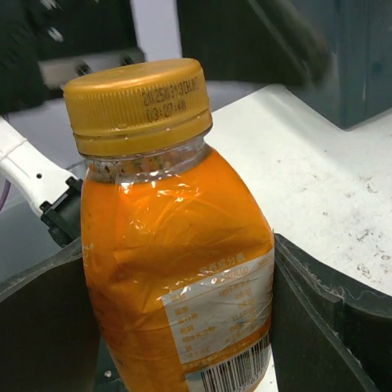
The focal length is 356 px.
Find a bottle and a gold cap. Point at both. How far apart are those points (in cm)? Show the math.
Bottle: at (176, 269), depth ~ 9.3 cm
Gold cap: at (137, 102), depth ~ 8.4 cm
Gap in the image plane ~ 4.2 cm
Depth gap = 9.3 - 8.4 = 0.9 cm
Total distance = sqrt(gap in the image plane**2 + depth gap**2) = sqrt(4.2**2 + 0.9**2) = 4.3 cm
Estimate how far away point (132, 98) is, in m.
0.083
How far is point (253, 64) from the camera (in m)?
0.121
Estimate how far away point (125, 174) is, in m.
0.092
